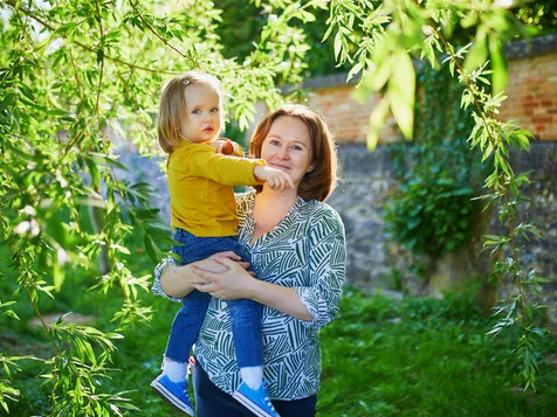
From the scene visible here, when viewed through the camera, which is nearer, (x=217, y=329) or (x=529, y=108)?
(x=217, y=329)

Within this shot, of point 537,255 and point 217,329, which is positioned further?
point 537,255

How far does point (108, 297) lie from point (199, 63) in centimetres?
452

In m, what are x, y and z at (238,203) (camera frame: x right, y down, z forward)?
(-0.17, -0.02, 2.46)

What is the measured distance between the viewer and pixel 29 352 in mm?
4910

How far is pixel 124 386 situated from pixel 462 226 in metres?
3.23

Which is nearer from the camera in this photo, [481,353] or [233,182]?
[233,182]

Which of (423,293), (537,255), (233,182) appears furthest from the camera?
(423,293)

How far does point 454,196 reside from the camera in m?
5.45

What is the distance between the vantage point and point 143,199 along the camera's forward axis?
1.64 meters

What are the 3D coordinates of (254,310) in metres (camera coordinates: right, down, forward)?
(-0.08, 0.36, 2.09)

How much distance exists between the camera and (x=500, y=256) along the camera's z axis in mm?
5171

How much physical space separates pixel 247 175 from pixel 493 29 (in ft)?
3.37

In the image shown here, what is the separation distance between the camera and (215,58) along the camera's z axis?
10.8 feet

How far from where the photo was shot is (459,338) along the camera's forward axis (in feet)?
15.7

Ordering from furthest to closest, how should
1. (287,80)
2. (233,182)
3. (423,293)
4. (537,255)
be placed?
(423,293), (537,255), (287,80), (233,182)

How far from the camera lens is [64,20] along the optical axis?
107 inches

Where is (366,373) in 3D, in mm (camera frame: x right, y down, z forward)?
(645, 1205, 4347)

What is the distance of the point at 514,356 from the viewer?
4291 mm

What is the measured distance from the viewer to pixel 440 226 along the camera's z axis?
5.56 metres

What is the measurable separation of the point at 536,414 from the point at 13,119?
3250mm

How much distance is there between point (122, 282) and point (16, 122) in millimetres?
949

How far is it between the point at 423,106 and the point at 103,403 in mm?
4586
